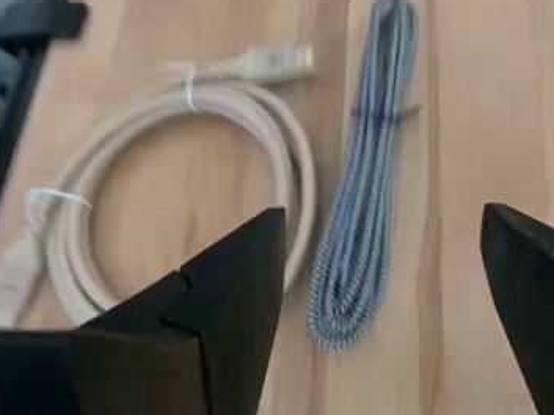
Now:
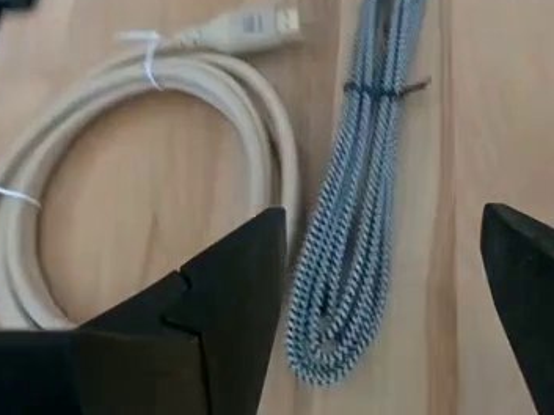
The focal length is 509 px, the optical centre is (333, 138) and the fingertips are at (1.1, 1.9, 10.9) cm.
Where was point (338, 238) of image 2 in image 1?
[348, 233]
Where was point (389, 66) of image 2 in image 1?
[389, 96]
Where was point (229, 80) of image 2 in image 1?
[257, 105]
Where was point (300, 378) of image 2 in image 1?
[319, 342]
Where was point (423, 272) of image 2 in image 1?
[415, 262]
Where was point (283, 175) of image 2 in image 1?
[303, 184]
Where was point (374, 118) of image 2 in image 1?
[376, 138]
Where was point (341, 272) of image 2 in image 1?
[351, 260]
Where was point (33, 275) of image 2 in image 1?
[89, 265]
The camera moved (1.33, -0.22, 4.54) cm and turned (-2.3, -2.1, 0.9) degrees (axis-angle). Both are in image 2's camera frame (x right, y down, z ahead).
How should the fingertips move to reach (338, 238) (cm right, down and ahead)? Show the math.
In image 1: (348, 233)
Lens distortion: small
Corrected for the turn = (348, 233) rotated by (2.3, 2.1, -0.9) degrees = (368, 212)
Shift in x = 368 - 338 = 30 px
Pixels from centre = 368 - 333 = 35 px
Depth = (focal length * move right - pixels from centre * move ahead) / shift = (509 * 1.33 - 35 * 4.54) / 30 = (676.97 - 158.9) / 30 = 518.07 / 30 = 17.3 cm
Right of the camera = (x - centre x) * depth / focal length = (338 - 333) * 17.3 / 509 = 0.2 cm
Down from the camera = (y - centre y) * depth / focal length = (238 - 138) * 17.3 / 509 = 3.4 cm
Offset = (right, down, depth) - fingertips = (0.2, 3.4, 17.3) - (1.1, 1.9, 10.9) = (-0.9, 1.5, 6.4) cm
If I closed now, would that point be between the fingertips? no
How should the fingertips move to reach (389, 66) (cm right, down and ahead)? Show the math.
In image 1: (389, 96)
Lens distortion: small
Corrected for the turn = (389, 96) rotated by (2.3, 2.1, -0.9) degrees = (407, 74)
Shift in x = 407 - 389 = 18 px
Pixels from centre = 407 - 333 = 74 px
Depth = (focal length * move right - pixels from centre * move ahead) / shift = (509 * 1.33 - 74 * 4.54) / 18 = (676.97 - 335.96) / 18 = 341.01 / 18 = 18.9 cm
Right of the camera = (x - centre x) * depth / focal length = (389 - 333) * 18.9 / 509 = 2.1 cm
Down from the camera = (y - centre y) * depth / focal length = (66 - 138) * 18.9 / 509 = -2.7 cm
Offset = (right, down, depth) - fingertips = (2.1, -2.7, 18.9) - (1.1, 1.9, 10.9) = (1.0, -4.6, 8.0) cm
If I closed now, would that point be between the fingertips? no
